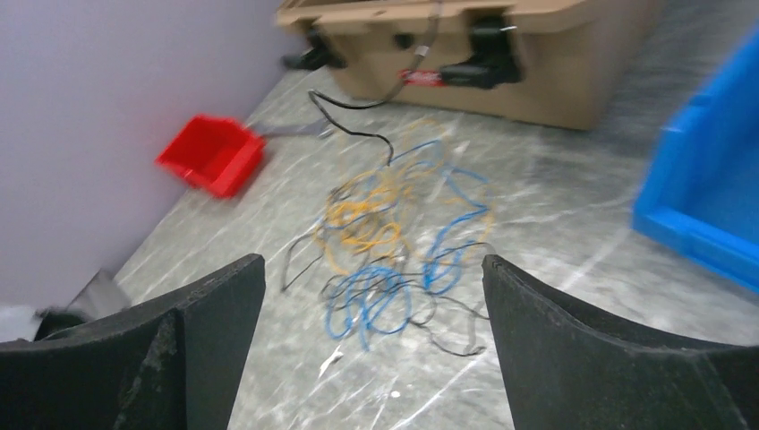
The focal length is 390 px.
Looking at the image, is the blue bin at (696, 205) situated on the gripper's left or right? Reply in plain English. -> Hmm, right.
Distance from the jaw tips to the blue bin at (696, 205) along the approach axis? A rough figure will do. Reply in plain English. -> It's 139 mm.
